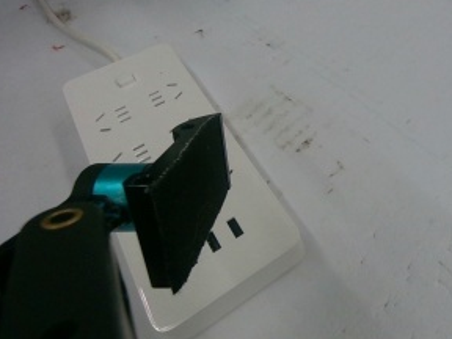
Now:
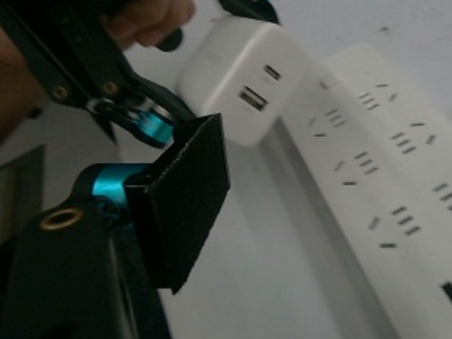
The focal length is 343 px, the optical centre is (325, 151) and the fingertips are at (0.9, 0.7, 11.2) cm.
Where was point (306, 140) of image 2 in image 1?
[91, 134]
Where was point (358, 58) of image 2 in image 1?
[156, 59]
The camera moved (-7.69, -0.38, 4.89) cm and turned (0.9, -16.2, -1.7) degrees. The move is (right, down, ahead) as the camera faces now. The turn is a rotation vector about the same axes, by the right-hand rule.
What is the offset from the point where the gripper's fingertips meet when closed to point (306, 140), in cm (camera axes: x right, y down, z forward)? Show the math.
In image 1: (91, 134)
Lens distortion: small
Without the rotation = (91, 134) rotated by (-0.9, 16.2, 1.7) degrees = (213, 137)
Parallax in x = 213 - 306 = -93 px
Pixels from centre = 213 - 325 = -112 px
Depth = (focal length × move right - pixels from centre × move ahead) / parallax = (343 × (-7.69) - (-112) × 4.89) / (-93) = (-2637.67 - (-547.68)) / (-93) = -2089.99 / (-93) = 22.5 cm
Right of the camera = (x - centre x) × depth / focal length = (306 - 325) × 22.5 / 343 = -1.2 cm
Down from the camera = (y - centre y) × depth / focal length = (140 - 151) × 22.5 / 343 = -0.7 cm
From the fingertips = (right, down, depth) - fingertips = (-1.2, -0.7, 22.5) - (0.9, 0.7, 11.2) = (-2.1, -1.4, 11.3) cm
If I closed now, would that point be between the fingertips? no
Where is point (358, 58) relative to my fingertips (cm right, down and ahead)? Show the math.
In image 1: (156, 59)
Lens distortion: small
Without the rotation = (156, 59) rotated by (-0.9, 16.2, 1.7) degrees = (267, 69)
Parallax in x = 267 - 358 = -91 px
Pixels from centre = 267 - 325 = -58 px
Depth = (focal length × move right - pixels from centre × move ahead) / parallax = (343 × (-7.69) - (-58) × 4.89) / (-91) = (-2637.67 - (-283.62)) / (-91) = -2354.05 / (-91) = 25.9 cm
Right of the camera = (x - centre x) × depth / focal length = (358 - 325) × 25.9 / 343 = 2.5 cm
Down from the camera = (y - centre y) × depth / focal length = (58 - 151) × 25.9 / 343 = -7.0 cm
From the fingertips = (right, down, depth) - fingertips = (2.5, -7.0, 25.9) - (0.9, 0.7, 11.2) = (1.6, -7.7, 14.7) cm
If I closed now, would that point be between the fingertips? no
